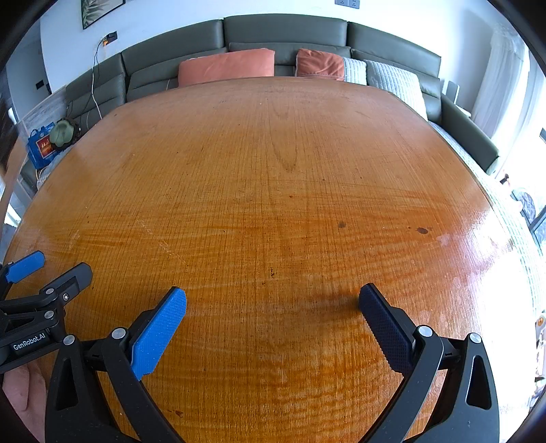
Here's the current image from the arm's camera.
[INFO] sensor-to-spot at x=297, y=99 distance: 11.4 inches.
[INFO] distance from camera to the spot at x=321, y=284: 4.6 inches.
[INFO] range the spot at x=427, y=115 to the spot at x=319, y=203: 60.3 inches.
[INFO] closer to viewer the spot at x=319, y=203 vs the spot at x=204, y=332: The spot at x=204, y=332.
